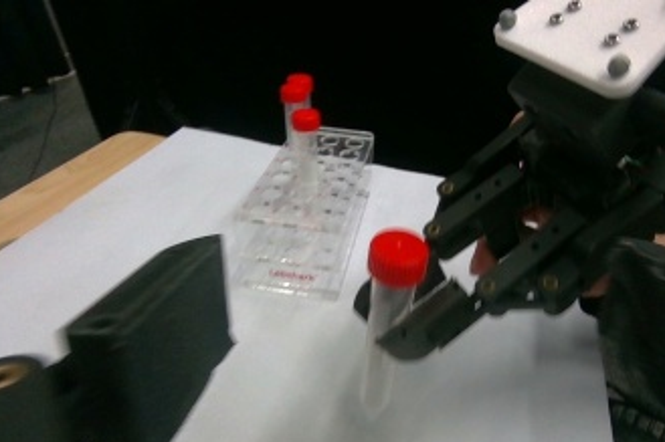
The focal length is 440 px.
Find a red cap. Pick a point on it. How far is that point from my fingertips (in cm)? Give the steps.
Where the fingertips would meet: at (411, 271), depth ~ 11.4 cm
Red cap: at (399, 251), depth ~ 15.7 cm
Forward = object depth - fingertip depth = 15.7 - 11.4 = 4.3 cm
Right of the fingertips ~ -0.1 cm
Down from the fingertips ~ -0.4 cm
Distance = sqrt(forward**2 + right**2 + down**2) = sqrt(4.3**2 + (-0.1)**2 + (-0.4)**2) = 4.3 cm
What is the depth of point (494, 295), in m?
0.161
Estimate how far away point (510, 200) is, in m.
0.196
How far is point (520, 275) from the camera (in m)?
0.161
